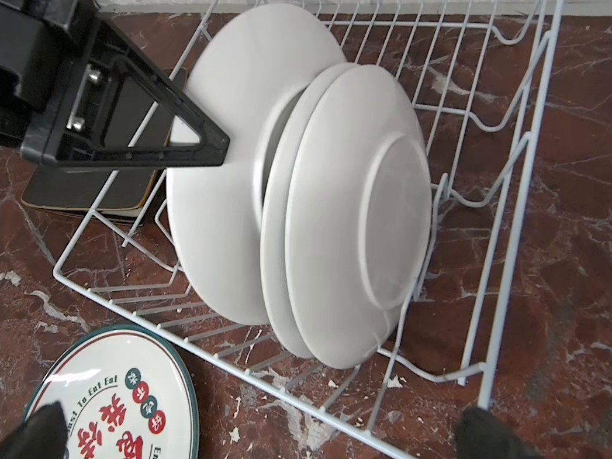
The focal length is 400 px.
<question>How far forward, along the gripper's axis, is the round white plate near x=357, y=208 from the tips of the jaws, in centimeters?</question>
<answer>14.1 centimeters</answer>
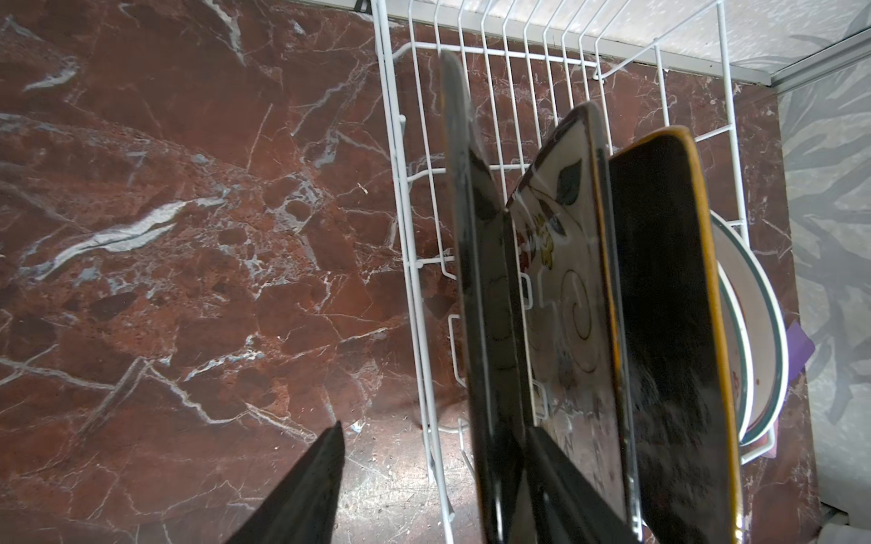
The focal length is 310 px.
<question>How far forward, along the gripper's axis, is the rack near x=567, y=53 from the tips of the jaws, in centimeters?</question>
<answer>38.7 centimeters</answer>
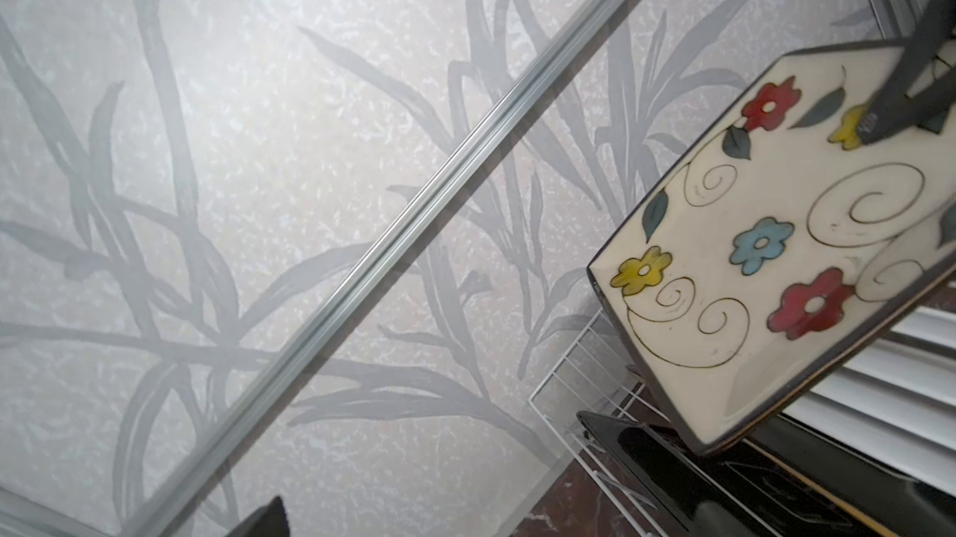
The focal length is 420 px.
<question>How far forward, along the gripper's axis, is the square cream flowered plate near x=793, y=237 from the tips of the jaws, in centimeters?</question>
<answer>14.8 centimeters</answer>
